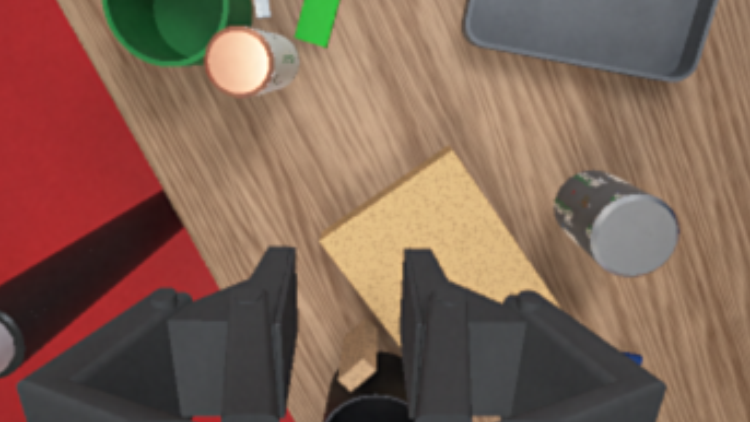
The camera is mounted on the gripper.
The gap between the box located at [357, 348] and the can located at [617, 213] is 22 cm.
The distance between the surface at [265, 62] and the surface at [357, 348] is 30 cm.
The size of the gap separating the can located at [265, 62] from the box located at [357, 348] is 26 cm.
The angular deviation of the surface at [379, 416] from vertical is 90°.
